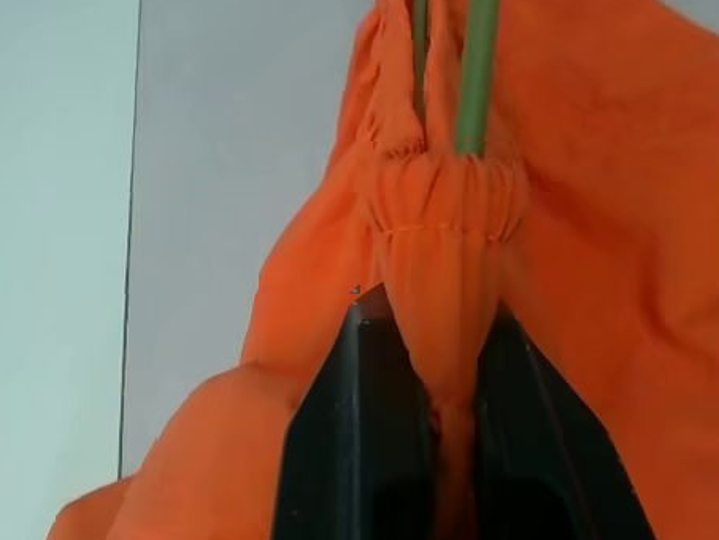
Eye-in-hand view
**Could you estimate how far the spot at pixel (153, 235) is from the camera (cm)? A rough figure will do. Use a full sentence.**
The distance between the camera and the spot at pixel (153, 235) comes out to 35cm.

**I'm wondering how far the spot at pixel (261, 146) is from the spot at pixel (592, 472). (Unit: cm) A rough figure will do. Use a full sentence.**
distance from the spot at pixel (592, 472) to the spot at pixel (261, 146) is roughly 30cm

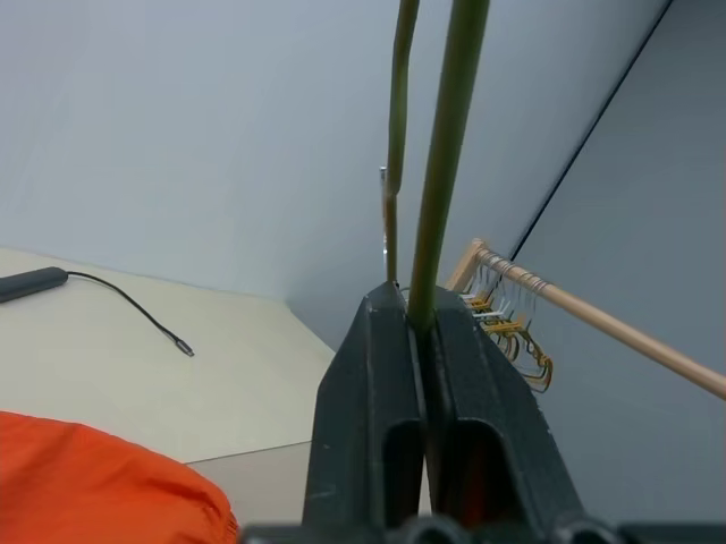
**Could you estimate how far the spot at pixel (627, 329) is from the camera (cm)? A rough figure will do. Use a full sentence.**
The distance between the camera and the spot at pixel (627, 329) comes out to 60cm.

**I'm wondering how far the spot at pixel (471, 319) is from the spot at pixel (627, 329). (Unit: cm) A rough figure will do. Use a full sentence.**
distance from the spot at pixel (627, 329) to the spot at pixel (471, 319) is roughly 63cm

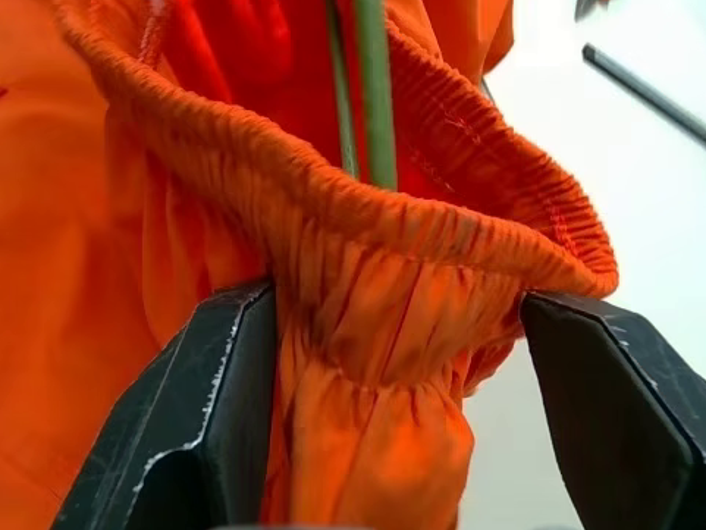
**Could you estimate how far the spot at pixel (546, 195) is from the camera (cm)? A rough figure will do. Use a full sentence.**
The distance between the camera and the spot at pixel (546, 195) comes out to 12cm.

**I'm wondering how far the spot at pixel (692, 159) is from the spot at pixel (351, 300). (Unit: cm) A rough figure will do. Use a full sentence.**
distance from the spot at pixel (351, 300) to the spot at pixel (692, 159) is roughly 50cm

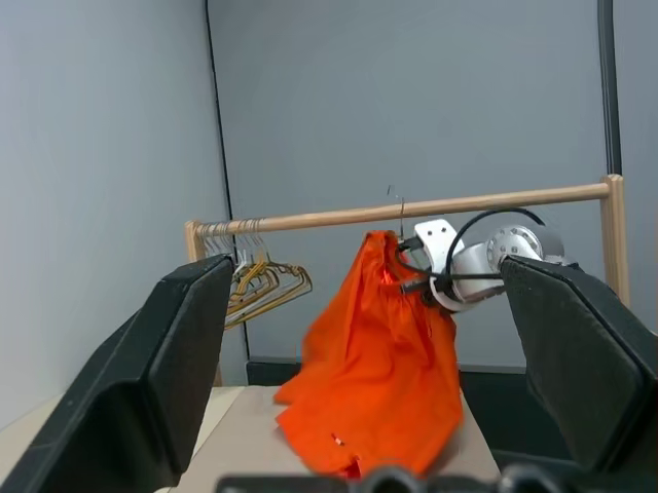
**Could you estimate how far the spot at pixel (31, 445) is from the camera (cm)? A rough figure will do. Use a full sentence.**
The distance between the camera and the spot at pixel (31, 445) comes out to 5cm.

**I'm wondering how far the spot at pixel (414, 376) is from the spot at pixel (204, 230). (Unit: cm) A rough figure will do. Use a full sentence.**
distance from the spot at pixel (204, 230) to the spot at pixel (414, 376) is roughly 45cm

